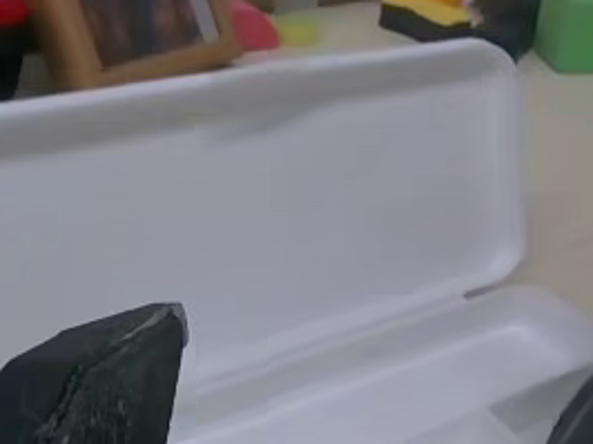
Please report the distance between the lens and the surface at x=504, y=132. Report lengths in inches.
13.0 in
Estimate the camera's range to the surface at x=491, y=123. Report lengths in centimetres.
32.9 cm
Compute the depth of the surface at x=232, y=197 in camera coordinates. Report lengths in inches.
11.3 in
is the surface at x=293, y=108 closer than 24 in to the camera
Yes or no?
Yes
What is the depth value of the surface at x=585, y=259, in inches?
14.7 in
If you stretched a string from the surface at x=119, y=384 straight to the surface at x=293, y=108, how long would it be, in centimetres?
21.1 cm
